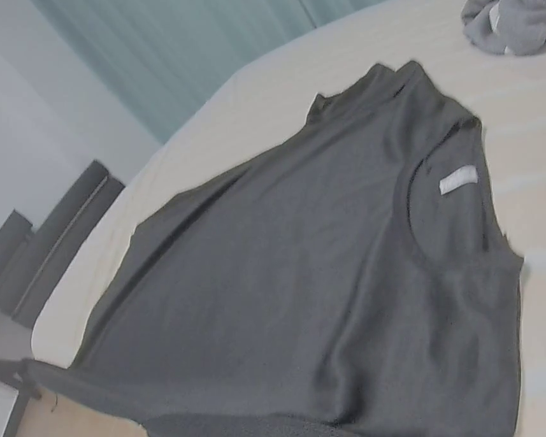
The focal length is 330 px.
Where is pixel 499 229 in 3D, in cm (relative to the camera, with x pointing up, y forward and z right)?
(-0.1, 18.7, 14.8)

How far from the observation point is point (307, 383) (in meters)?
0.19

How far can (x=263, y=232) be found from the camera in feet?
1.19

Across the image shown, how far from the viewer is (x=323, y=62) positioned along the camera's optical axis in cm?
77.6

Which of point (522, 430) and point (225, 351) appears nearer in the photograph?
point (522, 430)

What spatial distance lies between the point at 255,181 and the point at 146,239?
0.24 m

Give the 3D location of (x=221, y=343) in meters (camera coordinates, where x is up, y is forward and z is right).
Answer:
(-0.103, 0.271, -0.047)

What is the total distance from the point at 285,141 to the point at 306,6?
1.45 metres

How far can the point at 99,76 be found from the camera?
7.924 feet

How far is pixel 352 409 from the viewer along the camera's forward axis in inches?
6.09

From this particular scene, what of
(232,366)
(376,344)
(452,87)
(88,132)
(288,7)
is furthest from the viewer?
(88,132)

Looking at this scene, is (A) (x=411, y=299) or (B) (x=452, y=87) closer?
(A) (x=411, y=299)

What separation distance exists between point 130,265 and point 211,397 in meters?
0.37

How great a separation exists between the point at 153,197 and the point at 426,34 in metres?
0.67

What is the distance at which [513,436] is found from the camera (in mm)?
101

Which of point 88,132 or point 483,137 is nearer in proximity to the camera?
point 483,137

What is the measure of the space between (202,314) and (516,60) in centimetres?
47.0

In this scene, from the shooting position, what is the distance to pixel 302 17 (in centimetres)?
163.1

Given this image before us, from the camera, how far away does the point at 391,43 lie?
62.6 cm

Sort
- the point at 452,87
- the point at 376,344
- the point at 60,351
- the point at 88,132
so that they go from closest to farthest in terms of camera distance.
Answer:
the point at 376,344 → the point at 452,87 → the point at 60,351 → the point at 88,132

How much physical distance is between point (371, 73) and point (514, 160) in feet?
1.03

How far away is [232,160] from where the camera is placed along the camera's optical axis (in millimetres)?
607

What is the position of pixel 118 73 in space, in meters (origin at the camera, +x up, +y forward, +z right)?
(1.064, 2.365, -1.135)
